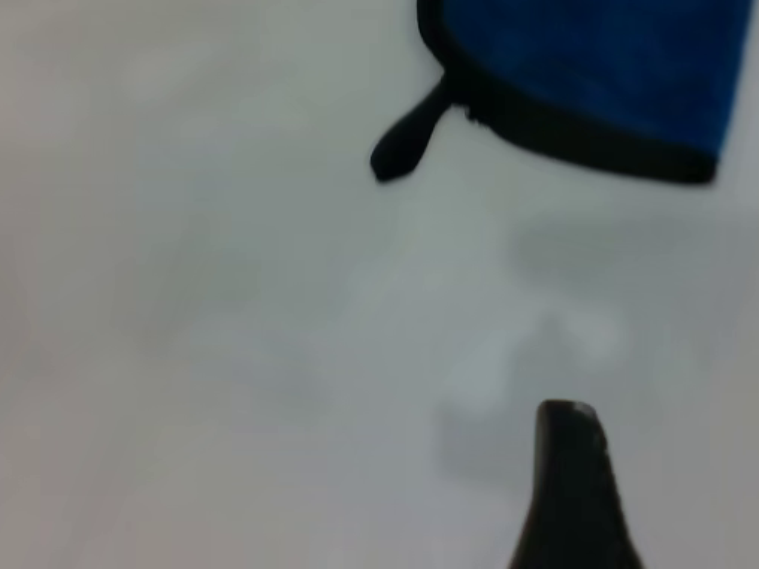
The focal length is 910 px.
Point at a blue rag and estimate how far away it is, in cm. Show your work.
Location: (610, 0)
Endpoints: (417, 15), (749, 18)
Span in pixels = sqrt((749 - 417)**2 + (18 - 15)**2) = 332 px
True span ~ 11.5 cm
Distance = focal length * true span / span in pixels = 910 * 11.5 / 332 = 31.5 cm
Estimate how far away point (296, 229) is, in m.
0.324
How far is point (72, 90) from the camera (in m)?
0.333
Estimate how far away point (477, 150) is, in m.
0.322
